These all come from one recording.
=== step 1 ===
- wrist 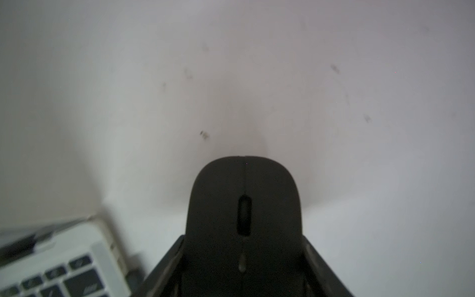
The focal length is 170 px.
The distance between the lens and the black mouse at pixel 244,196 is 8 cm.
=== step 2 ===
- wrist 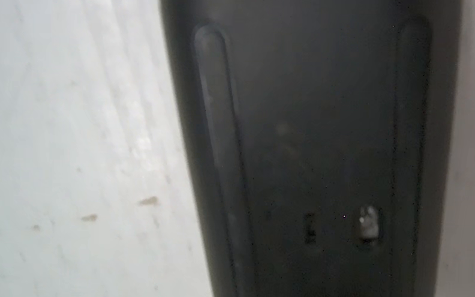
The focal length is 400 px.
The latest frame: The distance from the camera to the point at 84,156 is 10 cm.
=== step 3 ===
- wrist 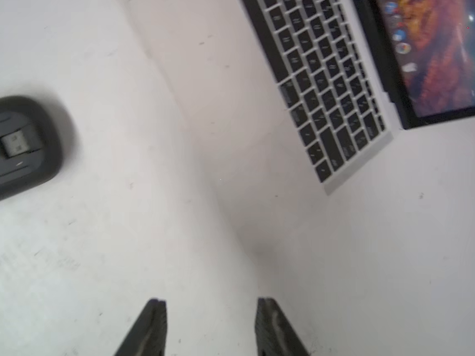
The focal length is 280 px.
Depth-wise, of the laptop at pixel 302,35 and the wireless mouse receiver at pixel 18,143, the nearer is the wireless mouse receiver.
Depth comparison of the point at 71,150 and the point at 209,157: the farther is the point at 209,157.
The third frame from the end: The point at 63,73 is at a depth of 11 cm.
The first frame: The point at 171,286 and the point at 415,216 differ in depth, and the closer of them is the point at 171,286.
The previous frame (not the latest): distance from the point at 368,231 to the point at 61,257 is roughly 8 cm
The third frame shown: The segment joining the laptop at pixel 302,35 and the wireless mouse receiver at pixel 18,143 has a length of 24 cm.
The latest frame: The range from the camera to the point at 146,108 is 21 cm.
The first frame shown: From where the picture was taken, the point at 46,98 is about 11 cm away.
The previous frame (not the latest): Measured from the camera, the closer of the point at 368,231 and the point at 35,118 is the point at 368,231.
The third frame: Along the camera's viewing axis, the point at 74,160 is 19 cm out.
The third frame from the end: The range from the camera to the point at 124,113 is 11 cm.
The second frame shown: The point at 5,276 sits 12 cm from the camera.
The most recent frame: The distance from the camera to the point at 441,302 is 41 cm.
